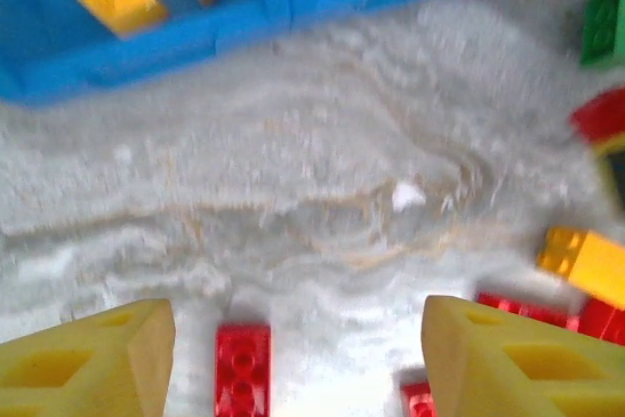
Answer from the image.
What's the approach distance from the fingertips to the green lego at pixel (616, 38)? Give it in centimetres.
Answer:
20.3 centimetres.
Right or left: which way to slide the gripper toward the green lego at pixel (616, 38)?
Answer:
Right.
